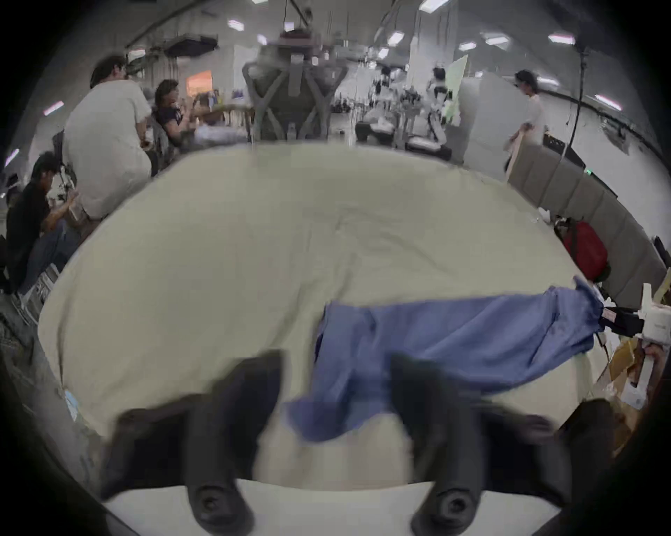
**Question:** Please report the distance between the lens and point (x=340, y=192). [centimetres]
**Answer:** about 45.6 cm

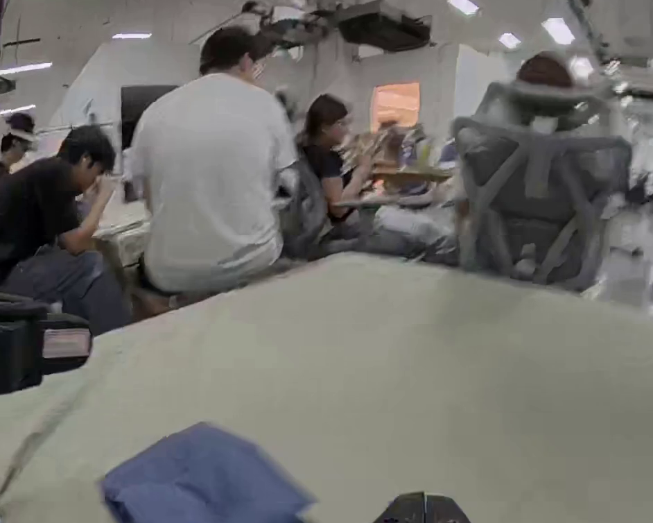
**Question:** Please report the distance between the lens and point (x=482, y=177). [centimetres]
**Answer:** about 107.7 cm

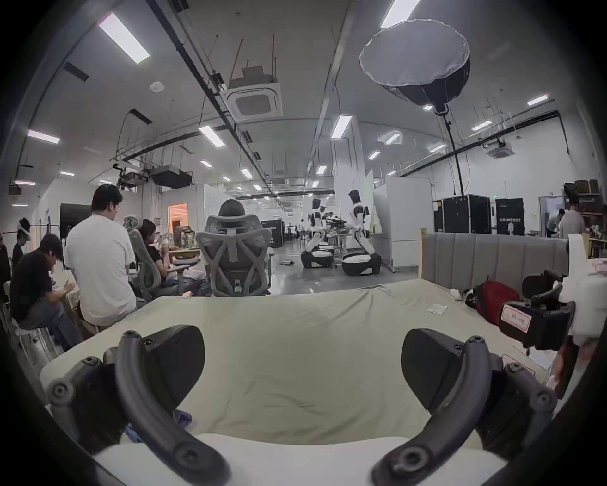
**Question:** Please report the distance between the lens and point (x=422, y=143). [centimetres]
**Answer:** about 603.1 cm

